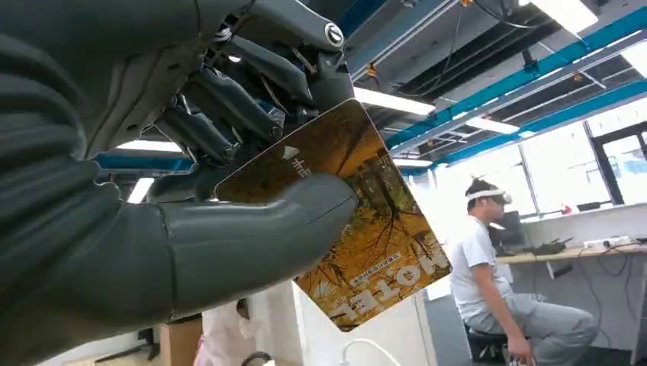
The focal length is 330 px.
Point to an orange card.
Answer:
(367, 229)

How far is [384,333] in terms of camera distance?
1.466 ft

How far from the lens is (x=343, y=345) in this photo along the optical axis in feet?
1.34
